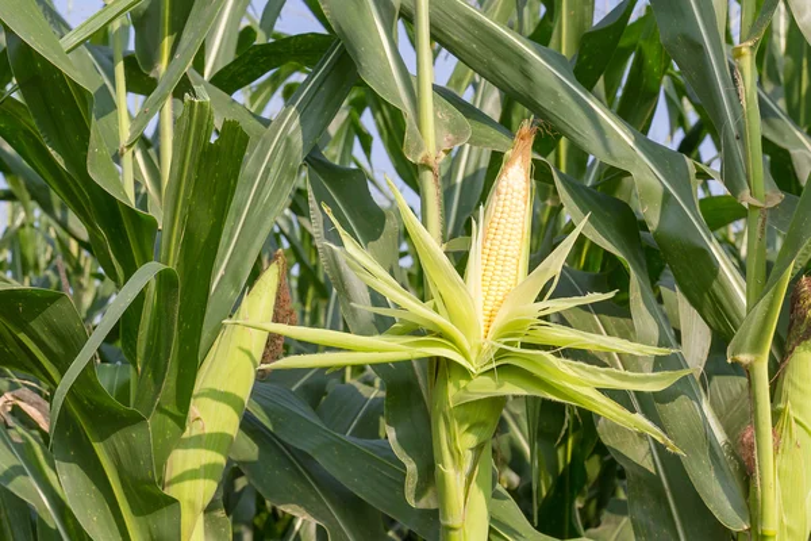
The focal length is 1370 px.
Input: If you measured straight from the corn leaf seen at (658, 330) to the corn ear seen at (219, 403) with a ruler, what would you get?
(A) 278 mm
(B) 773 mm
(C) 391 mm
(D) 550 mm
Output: (C) 391 mm
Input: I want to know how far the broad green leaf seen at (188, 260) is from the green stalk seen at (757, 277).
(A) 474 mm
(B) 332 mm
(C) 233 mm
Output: (A) 474 mm
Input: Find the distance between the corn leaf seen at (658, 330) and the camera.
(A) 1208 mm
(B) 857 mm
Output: (A) 1208 mm
